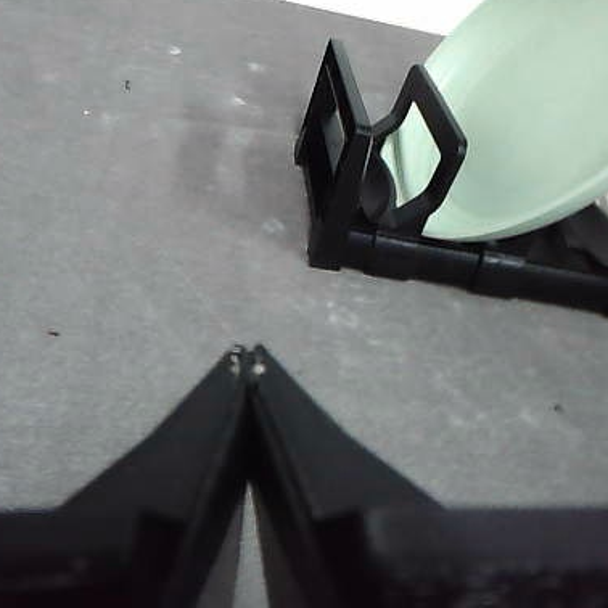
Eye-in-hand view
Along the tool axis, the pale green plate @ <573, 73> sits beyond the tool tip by 28.3 cm.
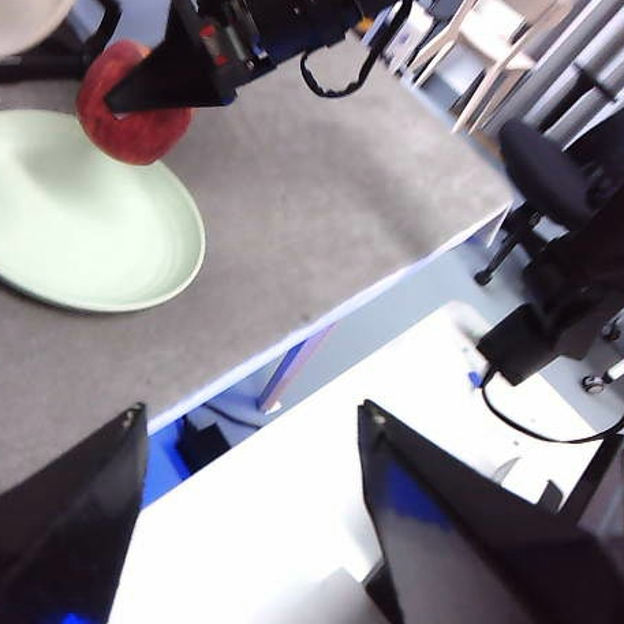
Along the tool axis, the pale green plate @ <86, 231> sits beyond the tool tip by 35.5 cm.
